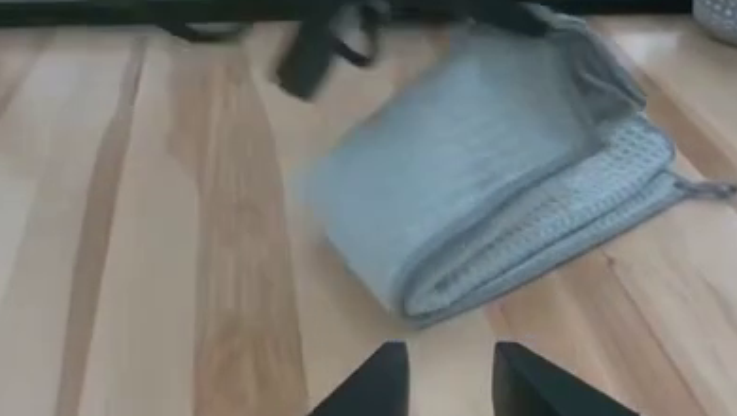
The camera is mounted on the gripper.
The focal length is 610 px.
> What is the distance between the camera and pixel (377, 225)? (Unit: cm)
Around 28.1 centimetres
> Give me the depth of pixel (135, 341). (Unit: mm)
Around 269 millimetres
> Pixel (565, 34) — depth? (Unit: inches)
Around 11.6 inches
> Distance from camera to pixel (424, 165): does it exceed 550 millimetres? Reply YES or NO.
NO
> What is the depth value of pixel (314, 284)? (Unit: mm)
Around 299 millimetres
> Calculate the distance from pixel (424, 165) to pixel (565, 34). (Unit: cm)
Around 9.3 centimetres
